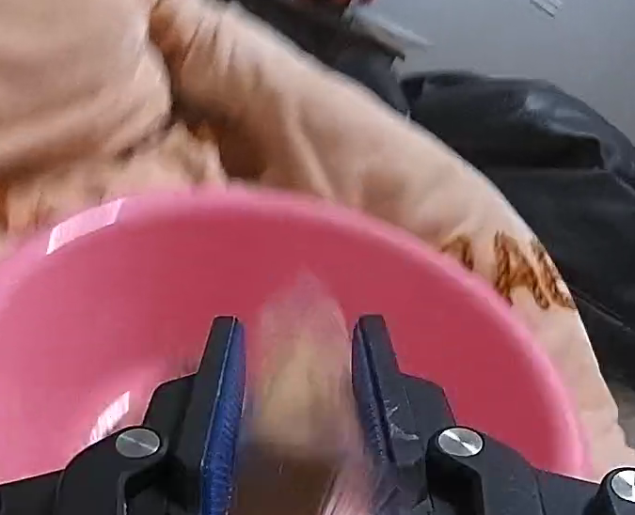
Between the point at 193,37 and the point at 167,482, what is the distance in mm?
583

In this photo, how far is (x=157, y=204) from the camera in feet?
1.175

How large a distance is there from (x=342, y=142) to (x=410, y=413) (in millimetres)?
468

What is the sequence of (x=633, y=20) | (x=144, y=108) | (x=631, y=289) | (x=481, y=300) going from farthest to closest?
1. (x=633, y=20)
2. (x=631, y=289)
3. (x=144, y=108)
4. (x=481, y=300)

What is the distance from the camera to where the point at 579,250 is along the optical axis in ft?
2.085

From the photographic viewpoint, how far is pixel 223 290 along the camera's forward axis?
1.269 feet

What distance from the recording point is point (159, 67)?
0.571m

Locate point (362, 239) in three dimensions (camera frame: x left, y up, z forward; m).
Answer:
(-0.030, 0.012, 0.388)

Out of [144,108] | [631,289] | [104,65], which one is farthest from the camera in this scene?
[631,289]

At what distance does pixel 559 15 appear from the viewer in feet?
8.485

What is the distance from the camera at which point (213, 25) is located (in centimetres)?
58.7

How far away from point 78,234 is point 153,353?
0.314 feet

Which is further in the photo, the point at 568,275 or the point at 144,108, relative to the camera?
the point at 568,275

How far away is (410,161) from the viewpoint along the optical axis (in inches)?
21.53

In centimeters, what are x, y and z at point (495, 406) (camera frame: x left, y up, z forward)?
(-10.6, -9.1, 32.9)

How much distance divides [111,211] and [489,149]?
1.776ft

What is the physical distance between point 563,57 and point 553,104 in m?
2.347

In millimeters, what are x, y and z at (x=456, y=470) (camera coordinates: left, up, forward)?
(-20, -32, 79)

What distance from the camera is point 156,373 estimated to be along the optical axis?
14.40 inches

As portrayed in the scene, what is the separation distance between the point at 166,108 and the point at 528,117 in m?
0.468

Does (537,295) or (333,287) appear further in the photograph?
(537,295)

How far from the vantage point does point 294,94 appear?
1.802 feet

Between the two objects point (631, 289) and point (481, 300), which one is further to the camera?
point (631, 289)
